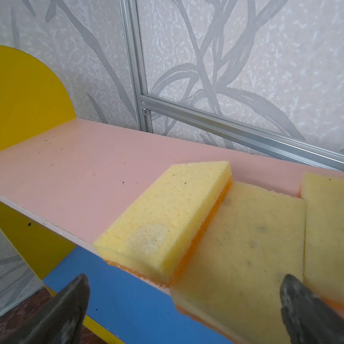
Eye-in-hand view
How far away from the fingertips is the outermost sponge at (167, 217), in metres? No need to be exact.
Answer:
0.06 metres
